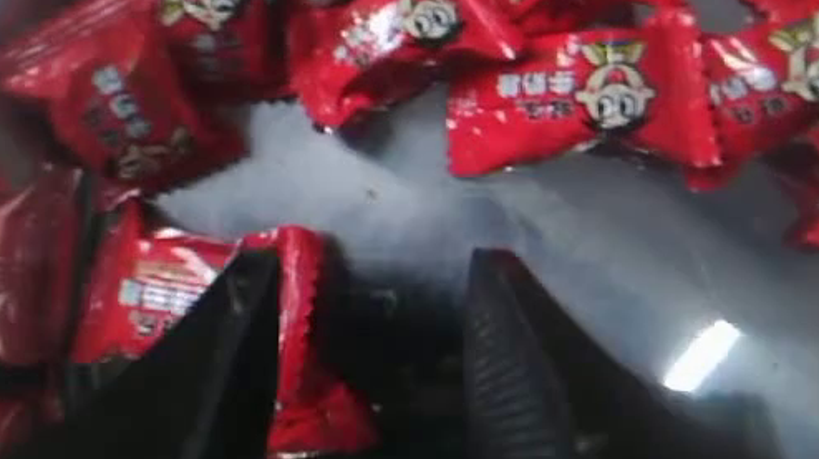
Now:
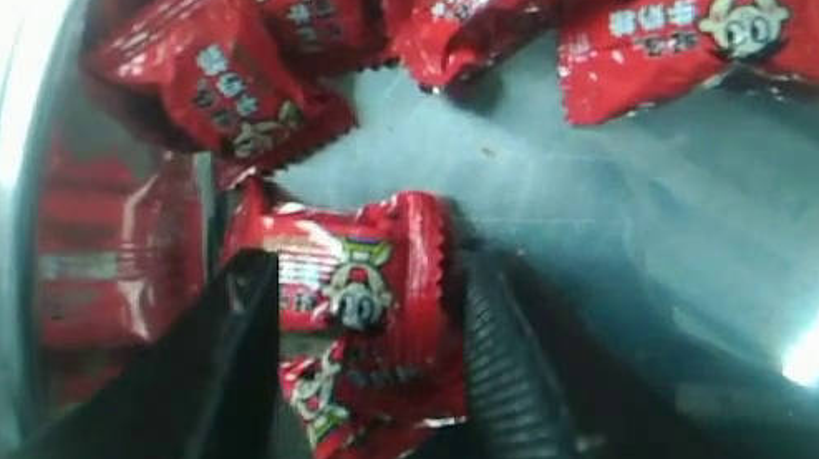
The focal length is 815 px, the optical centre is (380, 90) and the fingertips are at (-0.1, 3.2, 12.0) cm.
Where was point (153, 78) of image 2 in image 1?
[44, 92]
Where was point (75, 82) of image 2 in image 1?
out of view
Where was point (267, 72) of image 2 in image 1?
[164, 96]
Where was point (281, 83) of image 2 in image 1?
[176, 109]
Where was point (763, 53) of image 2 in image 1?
[629, 127]
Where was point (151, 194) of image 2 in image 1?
[25, 207]
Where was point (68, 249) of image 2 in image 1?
out of view
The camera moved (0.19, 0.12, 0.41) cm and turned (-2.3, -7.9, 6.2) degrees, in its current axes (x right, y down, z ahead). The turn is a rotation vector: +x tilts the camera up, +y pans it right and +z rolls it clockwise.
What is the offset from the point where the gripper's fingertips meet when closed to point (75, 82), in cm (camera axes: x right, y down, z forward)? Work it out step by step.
Match in image 1: out of view, so can't triangulate
Depth by eye ~ 13.3 cm
Right of the camera = (x - centre x) * depth / focal length = (75 - 380) * 13.3 / 815 = -5.0 cm
Down from the camera = (y - centre y) * depth / focal length = (82 - 90) * 13.3 / 815 = -0.1 cm
From the fingertips = (right, down, depth) - fingertips = (-5.0, -0.1, 13.3) - (-0.1, 3.2, 12.0) = (-4.9, -3.3, 1.3) cm
Between the fingers? no
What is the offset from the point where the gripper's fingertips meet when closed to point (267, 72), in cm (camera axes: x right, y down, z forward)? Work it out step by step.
Match in image 1: (164, 96)
Lens distortion: small
With the camera's turn undone = (164, 96) rotated by (2.3, 7.9, -6.2) degrees = (281, 80)
Parallax in x = 281 - 267 = 14 px
Pixels from centre = 281 - 380 = -99 px
Depth = (focal length * move right - pixels from centre * move ahead) / parallax = (815 * 0.19 - (-99) * 0.41) / 14 = (154.85 - (-40.59)) / 14 = 195.44 / 14 = 14.0 cm
Right of the camera = (x - centre x) * depth / focal length = (267 - 380) * 14.0 / 815 = -1.9 cm
Down from the camera = (y - centre y) * depth / focal length = (72 - 90) * 14.0 / 815 = -0.3 cm
From the fingertips = (right, down, depth) - fingertips = (-1.9, -0.3, 14.0) - (-0.1, 3.2, 12.0) = (-1.8, -3.5, 2.0) cm
Between the fingers? no
